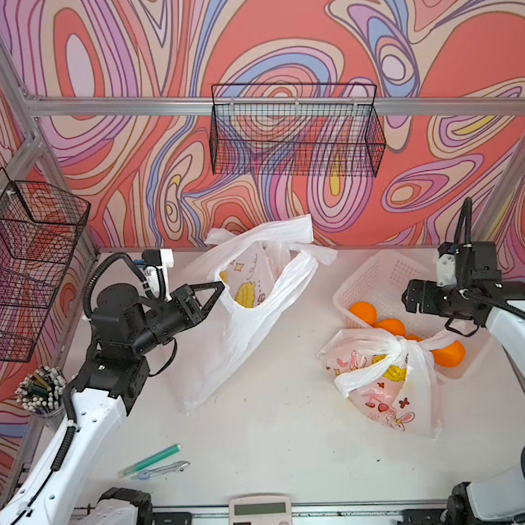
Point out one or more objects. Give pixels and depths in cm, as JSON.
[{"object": "cup of pens", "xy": [37, 387], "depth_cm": 77.1}, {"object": "green pen", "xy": [125, 470], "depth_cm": 81.2}]
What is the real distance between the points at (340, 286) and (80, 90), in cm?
75.7
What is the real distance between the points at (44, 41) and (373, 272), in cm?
91.8
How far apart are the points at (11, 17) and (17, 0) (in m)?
0.035
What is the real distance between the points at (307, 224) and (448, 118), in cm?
50.6
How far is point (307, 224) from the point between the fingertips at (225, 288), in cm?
20.1
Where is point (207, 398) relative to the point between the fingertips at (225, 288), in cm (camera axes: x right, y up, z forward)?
-4.8, -22.7, 11.5
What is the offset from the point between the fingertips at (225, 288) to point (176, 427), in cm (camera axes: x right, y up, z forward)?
-11.1, -28.5, 10.7
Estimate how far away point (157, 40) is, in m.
0.830
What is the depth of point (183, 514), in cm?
76.4
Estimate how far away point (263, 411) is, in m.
0.909
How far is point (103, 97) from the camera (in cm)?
90.9
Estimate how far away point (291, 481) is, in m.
0.817
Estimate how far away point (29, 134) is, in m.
0.940
